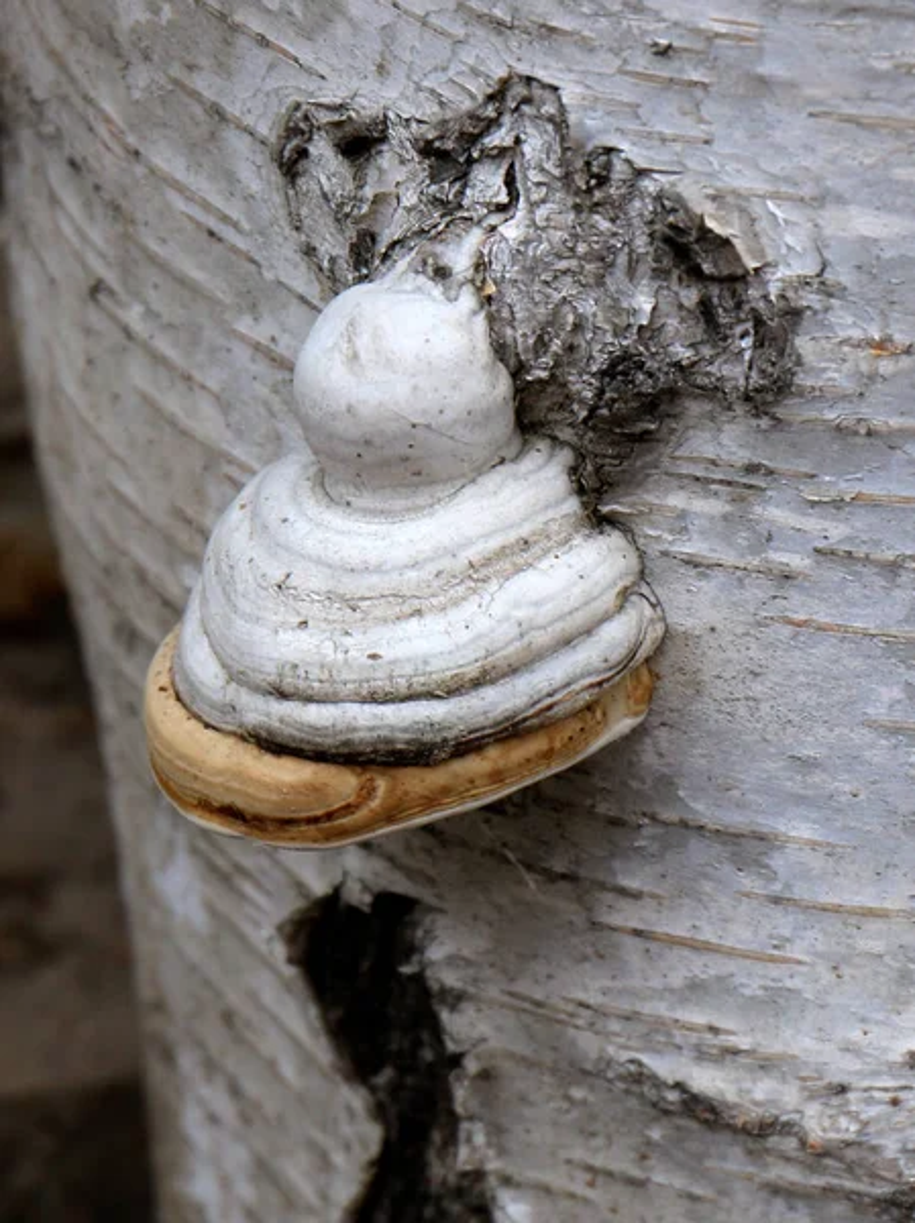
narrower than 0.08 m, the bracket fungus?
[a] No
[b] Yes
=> [a] No
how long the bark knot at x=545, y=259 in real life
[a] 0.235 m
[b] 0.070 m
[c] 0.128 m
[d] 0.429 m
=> [c] 0.128 m
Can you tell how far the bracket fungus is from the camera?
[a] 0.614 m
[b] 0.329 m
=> [a] 0.614 m
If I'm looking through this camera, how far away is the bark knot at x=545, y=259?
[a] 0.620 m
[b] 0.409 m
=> [a] 0.620 m
